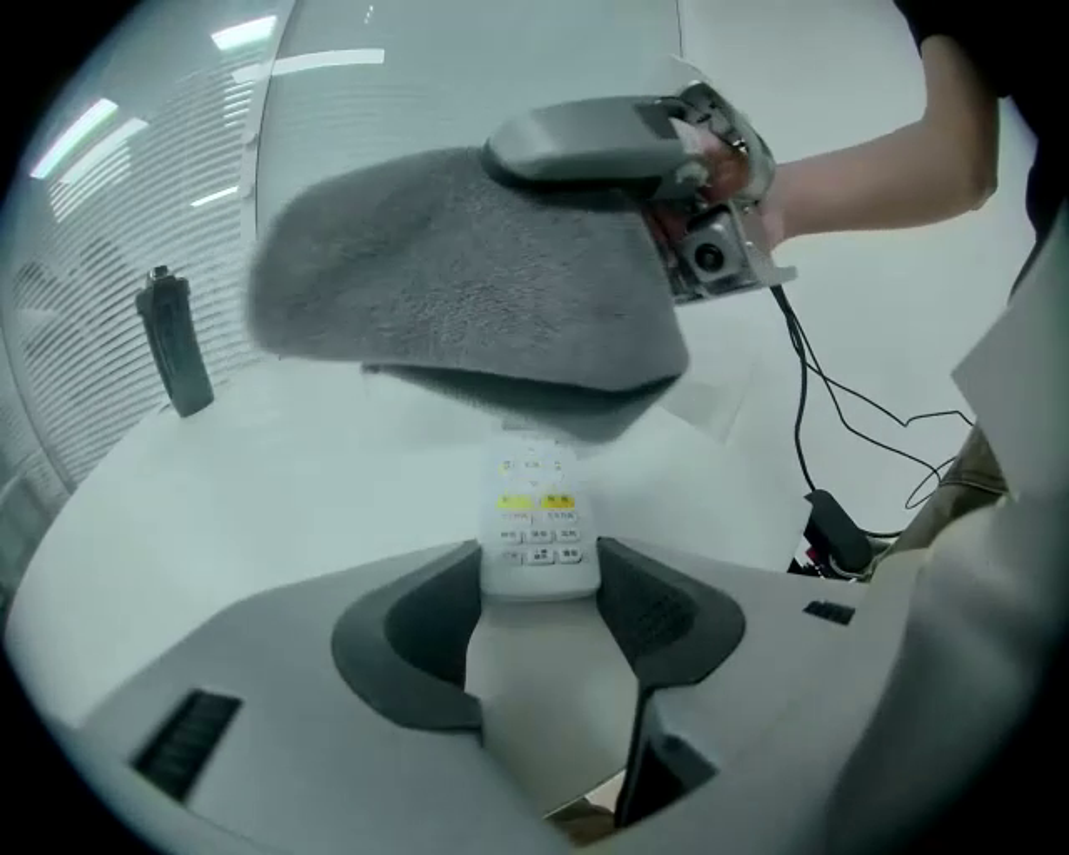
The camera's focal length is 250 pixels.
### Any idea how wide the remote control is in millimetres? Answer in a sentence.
The physical width of the remote control comes out to 40 mm.

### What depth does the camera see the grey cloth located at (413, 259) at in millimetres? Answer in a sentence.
The image puts the grey cloth located at (413, 259) at a depth of 81 mm.

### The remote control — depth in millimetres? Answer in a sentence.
Seen from the camera, the remote control lies at a depth of 84 mm.

